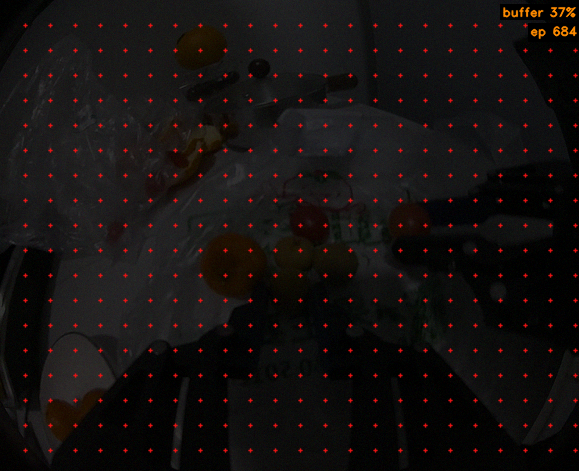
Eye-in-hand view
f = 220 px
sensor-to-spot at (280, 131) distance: 13.3 cm
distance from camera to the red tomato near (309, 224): 14.3 cm
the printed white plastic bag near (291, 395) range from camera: 9.6 cm
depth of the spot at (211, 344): 6.8 cm
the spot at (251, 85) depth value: 24.0 cm
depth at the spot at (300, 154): 13.9 cm
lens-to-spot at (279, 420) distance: 8.7 cm
